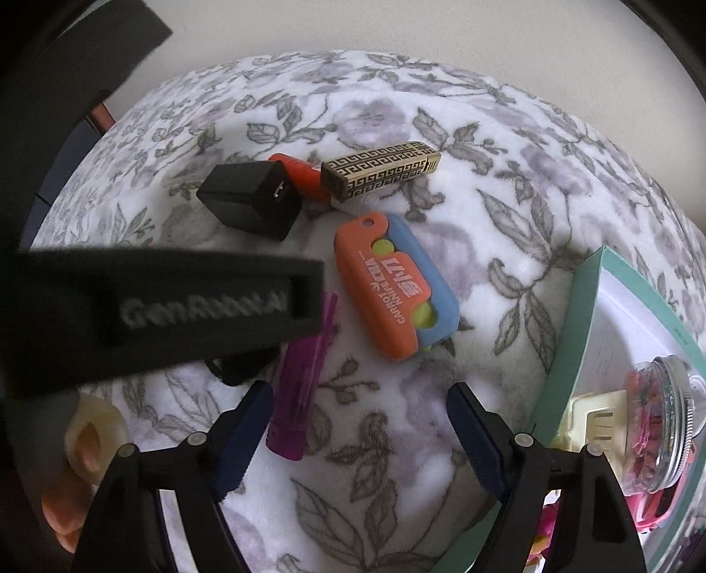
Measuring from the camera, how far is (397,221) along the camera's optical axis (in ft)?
0.42

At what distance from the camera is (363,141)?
17.3 cm

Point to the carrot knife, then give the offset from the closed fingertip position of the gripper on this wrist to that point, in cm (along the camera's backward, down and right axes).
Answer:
[393, 287], offset (1.4, -4.6, 1.4)

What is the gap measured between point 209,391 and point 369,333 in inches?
3.68

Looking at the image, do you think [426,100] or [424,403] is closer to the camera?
[424,403]

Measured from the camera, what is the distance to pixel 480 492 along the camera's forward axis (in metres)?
0.10

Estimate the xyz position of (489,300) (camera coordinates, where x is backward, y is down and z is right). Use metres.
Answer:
(-0.130, -0.005, 0.068)

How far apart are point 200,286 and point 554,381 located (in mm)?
142

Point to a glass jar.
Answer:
(662, 423)

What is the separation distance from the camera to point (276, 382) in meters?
0.13

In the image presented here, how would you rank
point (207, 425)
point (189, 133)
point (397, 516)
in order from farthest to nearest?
point (189, 133) → point (207, 425) → point (397, 516)

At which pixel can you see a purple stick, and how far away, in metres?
(302, 375), 0.120 metres

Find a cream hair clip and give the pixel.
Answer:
(591, 417)

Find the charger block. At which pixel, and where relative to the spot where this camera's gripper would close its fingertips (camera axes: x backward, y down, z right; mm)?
(252, 201), offset (12, -90, -52)

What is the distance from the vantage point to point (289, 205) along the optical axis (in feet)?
0.47

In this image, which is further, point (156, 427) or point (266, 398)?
point (156, 427)

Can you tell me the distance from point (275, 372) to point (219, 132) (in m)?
0.24

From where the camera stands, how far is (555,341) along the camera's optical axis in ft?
0.39

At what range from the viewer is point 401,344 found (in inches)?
4.27

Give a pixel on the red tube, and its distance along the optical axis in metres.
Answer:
(302, 174), 0.139 metres

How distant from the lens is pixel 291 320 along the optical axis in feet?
0.20

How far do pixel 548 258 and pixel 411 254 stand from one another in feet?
0.30

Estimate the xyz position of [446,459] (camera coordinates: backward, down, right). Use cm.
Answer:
(-10.9, 7.0, 4.2)
